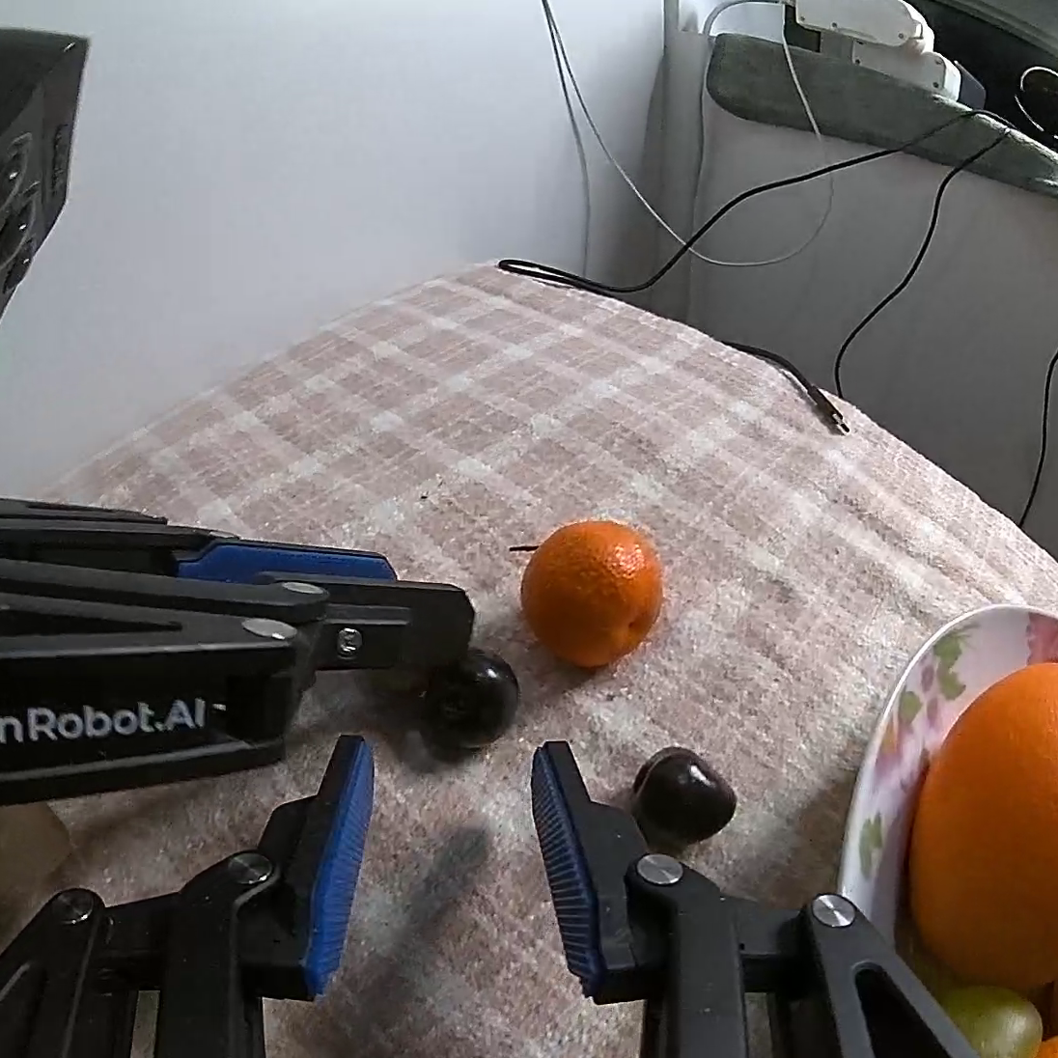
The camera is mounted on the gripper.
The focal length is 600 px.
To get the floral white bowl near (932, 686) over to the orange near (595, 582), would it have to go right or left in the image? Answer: left
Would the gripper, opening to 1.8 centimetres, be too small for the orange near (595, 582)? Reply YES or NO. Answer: YES.
